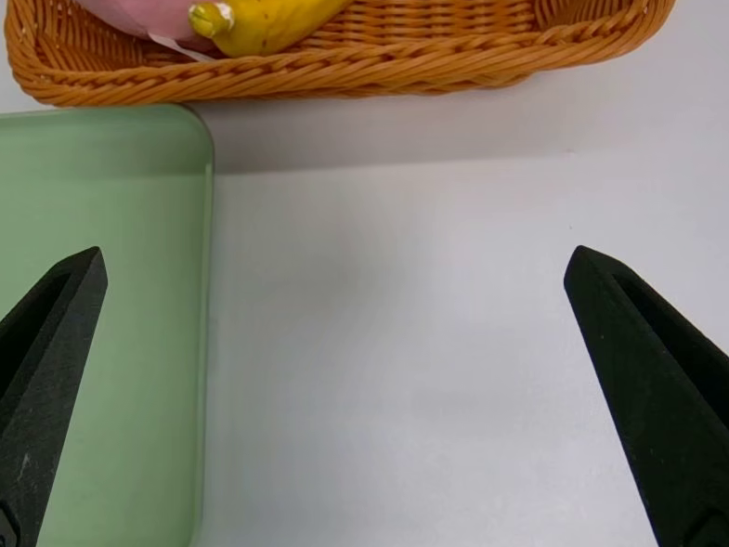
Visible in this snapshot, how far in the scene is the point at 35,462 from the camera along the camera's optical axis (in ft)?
0.26

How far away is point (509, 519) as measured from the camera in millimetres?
306

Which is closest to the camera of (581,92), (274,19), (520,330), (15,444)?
(15,444)

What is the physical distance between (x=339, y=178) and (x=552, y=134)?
0.382 ft

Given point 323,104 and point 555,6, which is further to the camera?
point 323,104

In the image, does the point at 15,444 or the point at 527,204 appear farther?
the point at 527,204

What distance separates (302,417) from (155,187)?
0.522 ft

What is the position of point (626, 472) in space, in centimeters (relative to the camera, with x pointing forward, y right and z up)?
(30.8, 12.6, -9.7)

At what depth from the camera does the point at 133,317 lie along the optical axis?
1.086 ft

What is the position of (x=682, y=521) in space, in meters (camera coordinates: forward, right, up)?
(0.086, 0.042, -0.034)

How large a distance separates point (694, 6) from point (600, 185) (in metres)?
0.11

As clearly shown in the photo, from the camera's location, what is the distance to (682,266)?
12.87 inches

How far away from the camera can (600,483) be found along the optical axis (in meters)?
0.31

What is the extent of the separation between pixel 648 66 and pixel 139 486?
0.36 meters

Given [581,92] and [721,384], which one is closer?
[721,384]

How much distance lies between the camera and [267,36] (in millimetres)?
296

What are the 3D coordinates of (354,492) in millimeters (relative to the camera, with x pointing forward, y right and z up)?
(311, -6, -114)

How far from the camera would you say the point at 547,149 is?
342 mm

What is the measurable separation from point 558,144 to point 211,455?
252mm

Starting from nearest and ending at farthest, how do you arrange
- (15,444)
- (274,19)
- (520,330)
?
1. (15,444)
2. (274,19)
3. (520,330)

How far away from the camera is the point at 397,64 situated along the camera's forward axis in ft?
0.84

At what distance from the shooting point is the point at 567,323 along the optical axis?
1.061 ft

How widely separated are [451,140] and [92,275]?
0.27 metres
